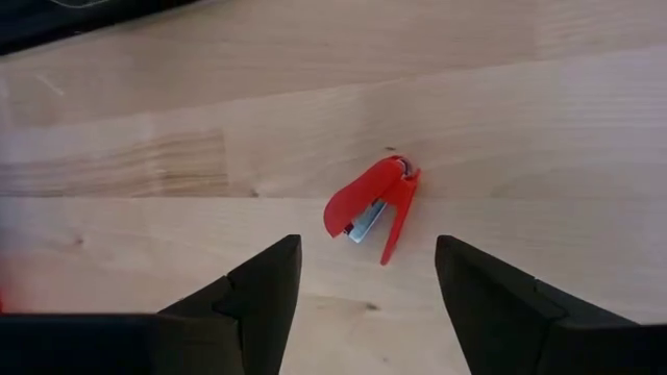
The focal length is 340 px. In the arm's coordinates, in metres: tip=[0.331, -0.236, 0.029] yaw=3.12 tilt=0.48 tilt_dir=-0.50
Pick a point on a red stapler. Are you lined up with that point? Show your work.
Red stapler: pixel (372, 208)
Where the gripper would land: (392, 229)
Error right in the image ≈ -0.007 m
Error up in the image ≈ 0.009 m
Image right, in the arm's axes = (cos(yaw), sin(yaw)) = (cos(3.12), sin(3.12)) = (-1.000, 0.022)
Image up, in the arm's axes = (-sin(yaw), cos(yaw)) = (-0.022, -1.000)
Move = error right × image right + error up × image up = -0.007 × (-1.000, 0.022) + 0.009 × (-0.022, -1.000) = (0.007, -0.009) m
Goal = tip + move = (0.331, -0.236) + (0.007, -0.009) = (0.338, -0.245) m
Length of the move = √(0.007² + (-0.009)²) = 0.011 m
Lined up (within 0.02 m)? 0.011 < 0.02, so yes
